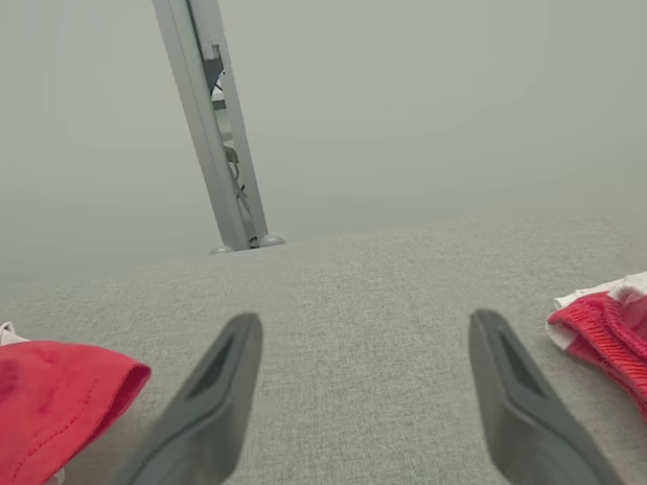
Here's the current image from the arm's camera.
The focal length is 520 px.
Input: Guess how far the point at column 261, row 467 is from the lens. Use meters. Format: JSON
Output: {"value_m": 0.221}
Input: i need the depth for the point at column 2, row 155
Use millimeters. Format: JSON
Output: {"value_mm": 696}
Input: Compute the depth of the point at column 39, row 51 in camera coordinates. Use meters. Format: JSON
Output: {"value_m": 0.647}
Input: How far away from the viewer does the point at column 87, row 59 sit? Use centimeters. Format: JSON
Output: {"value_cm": 65.3}
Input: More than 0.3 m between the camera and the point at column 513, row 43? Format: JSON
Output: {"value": true}
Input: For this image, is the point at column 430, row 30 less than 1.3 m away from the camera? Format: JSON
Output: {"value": true}
